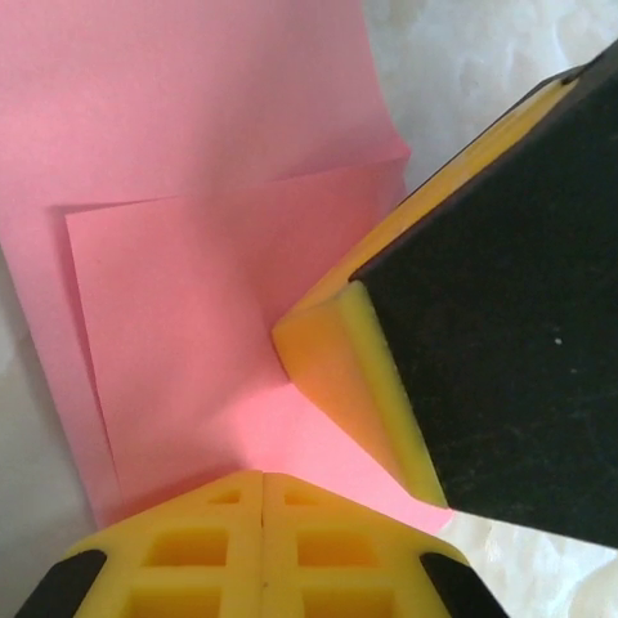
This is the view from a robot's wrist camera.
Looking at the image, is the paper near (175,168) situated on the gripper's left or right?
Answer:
With respect to the fingers, the paper near (175,168) is located on the left.
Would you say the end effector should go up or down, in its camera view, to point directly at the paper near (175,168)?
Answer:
From the wrist cam's viewpoint, getting the tool on the paper near (175,168) means going up.
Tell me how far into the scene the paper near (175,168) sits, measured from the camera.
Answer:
The paper near (175,168) is at a depth of 0.091 meters.
